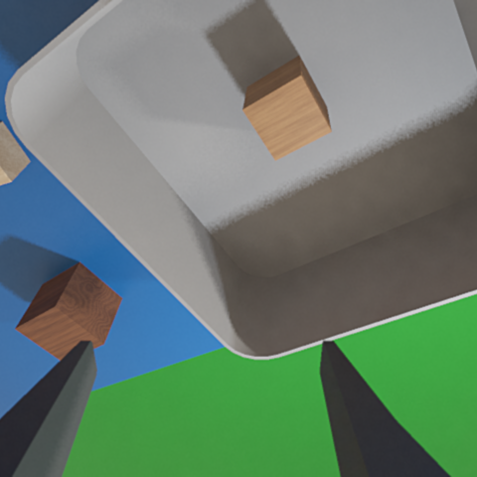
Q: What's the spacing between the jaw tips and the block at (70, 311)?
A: Around 8.2 inches to the block at (70, 311).
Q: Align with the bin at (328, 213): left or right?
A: The answer is right.
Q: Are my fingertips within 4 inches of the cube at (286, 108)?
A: No
